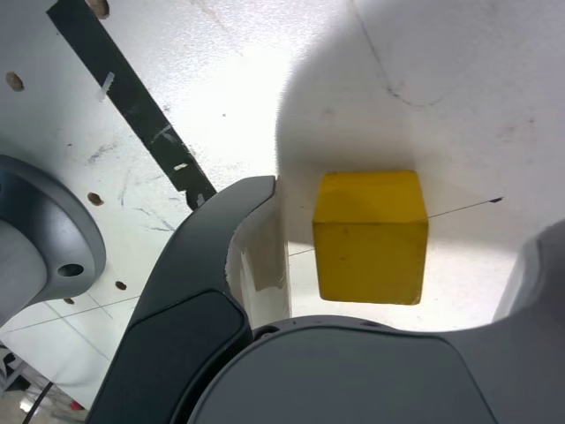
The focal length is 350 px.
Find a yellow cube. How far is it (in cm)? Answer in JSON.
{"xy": [371, 236], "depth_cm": 12.3}
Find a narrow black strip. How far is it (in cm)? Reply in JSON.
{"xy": [133, 97], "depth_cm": 15.5}
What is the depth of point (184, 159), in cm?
16.8
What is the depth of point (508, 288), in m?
0.168
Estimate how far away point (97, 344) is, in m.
0.285
